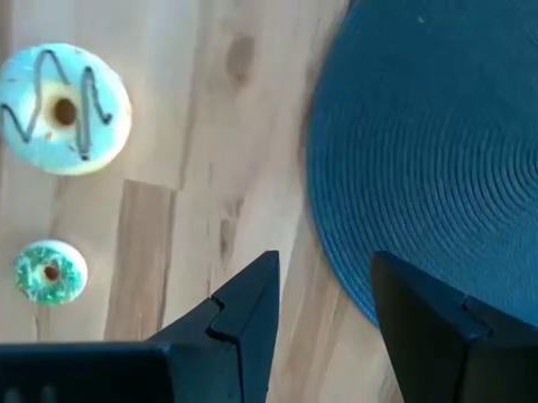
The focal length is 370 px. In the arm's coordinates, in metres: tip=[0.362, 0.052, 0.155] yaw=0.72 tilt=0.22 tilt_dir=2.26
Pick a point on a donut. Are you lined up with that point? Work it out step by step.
Donut: at (59, 100)
Where the gripper would land: (310, 196)
Error right in the image: about -0.165 m
Error up in the image: about 0.066 m
Image right, in the arm's axes = (cos(yaw), sin(yaw)) = (cos(0.72), sin(0.72)) = (0.752, 0.659)
Image up, in the arm's axes = (-sin(yaw), cos(yaw)) = (-0.659, 0.752)
Move = error right * image right + error up * image up = -0.165 * (0.752, 0.659) + 0.066 * (-0.659, 0.752) = (-0.168, -0.059) m
Goal = tip + move = (0.362, 0.052) + (-0.168, -0.059) = (0.194, -0.007) m
Distance to move = sqrt((-0.168)^2 + (-0.059)^2) = 0.178 m
Lined up (within 0.02 m)? 0.178 >= 0.02, so no
